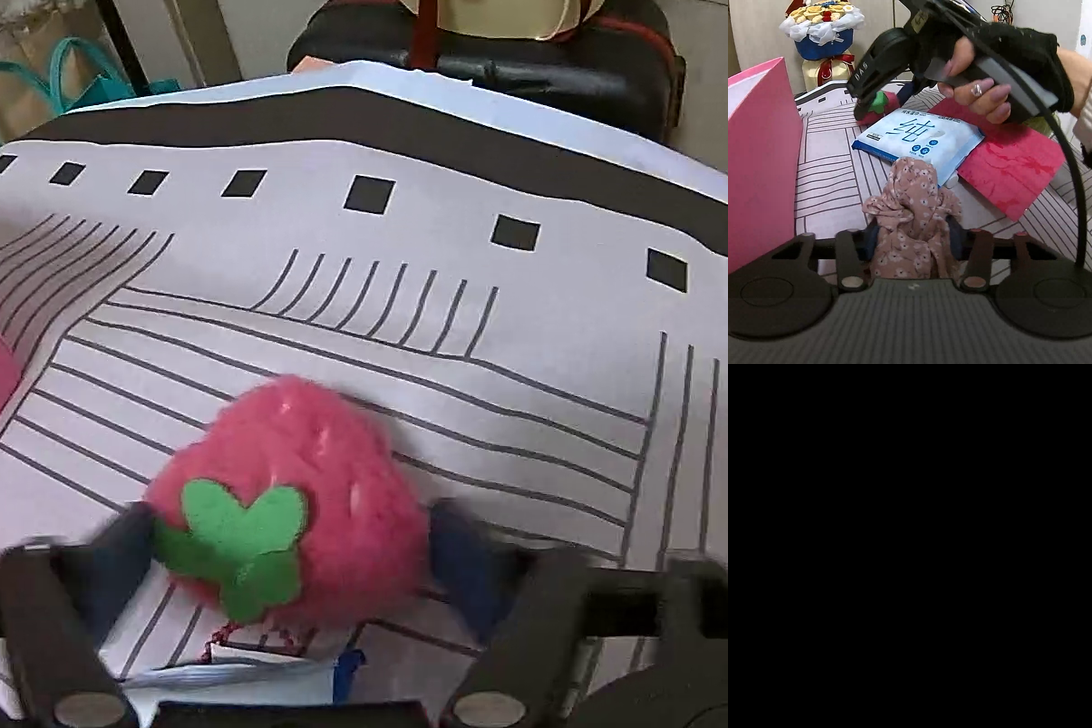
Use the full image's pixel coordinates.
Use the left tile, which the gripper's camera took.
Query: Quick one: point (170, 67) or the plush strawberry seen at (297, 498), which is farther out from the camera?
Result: Point (170, 67)
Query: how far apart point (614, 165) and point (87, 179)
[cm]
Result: Around 23.2 cm
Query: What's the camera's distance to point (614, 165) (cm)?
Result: Around 24.6 cm
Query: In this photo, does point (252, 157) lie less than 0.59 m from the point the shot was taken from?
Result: Yes
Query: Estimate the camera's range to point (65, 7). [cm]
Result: Around 91.7 cm
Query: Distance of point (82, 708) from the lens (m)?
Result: Around 0.053 m
